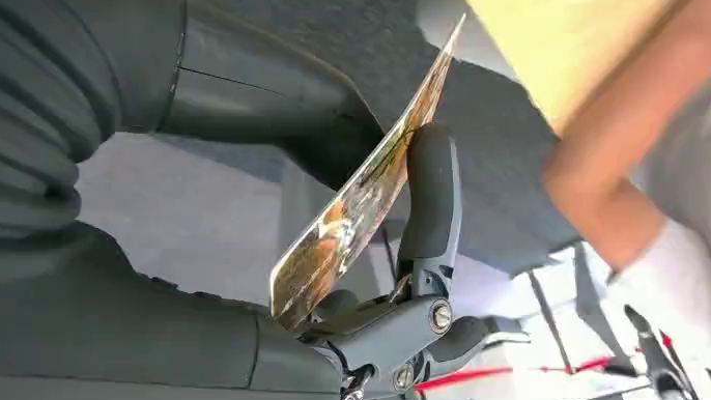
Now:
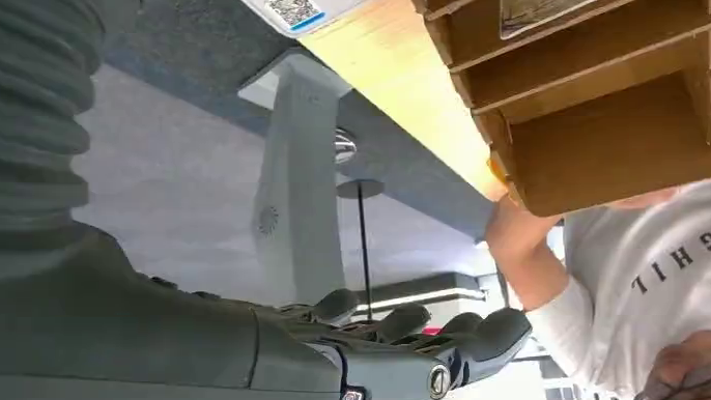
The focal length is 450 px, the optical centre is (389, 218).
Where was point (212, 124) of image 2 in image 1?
[226, 177]
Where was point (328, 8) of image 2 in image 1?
out of view
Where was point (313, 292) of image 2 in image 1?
hidden
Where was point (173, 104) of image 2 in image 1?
[184, 158]
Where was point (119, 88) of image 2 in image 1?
[128, 148]
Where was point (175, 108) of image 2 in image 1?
[187, 163]
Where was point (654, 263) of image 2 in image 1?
out of view
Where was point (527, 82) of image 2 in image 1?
out of view
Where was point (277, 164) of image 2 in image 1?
[296, 196]
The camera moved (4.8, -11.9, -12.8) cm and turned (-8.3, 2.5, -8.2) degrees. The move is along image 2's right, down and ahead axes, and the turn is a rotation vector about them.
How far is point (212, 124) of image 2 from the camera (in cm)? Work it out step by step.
Match in image 1: (226, 177)
Lens distortion: small
Without the rotation = (226, 177) rotated by (8.3, -2.5, 8.2) degrees = (211, 83)
Shift in y = 83 - 124 = -41 px
Pixels from centre = 83 - 218 = -135 px
Depth = (focal length × move down - pixels from centre × move ahead) / shift = (450 × (-11.9) - (-135) × (-12.8)) / (-41) = (-5355 - 1728) / (-41) = -7083 / (-41) = 172.8 cm
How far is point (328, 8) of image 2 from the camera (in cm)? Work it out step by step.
Match in image 1: out of view, so can't triangulate
Depth ≈ 23.6 cm
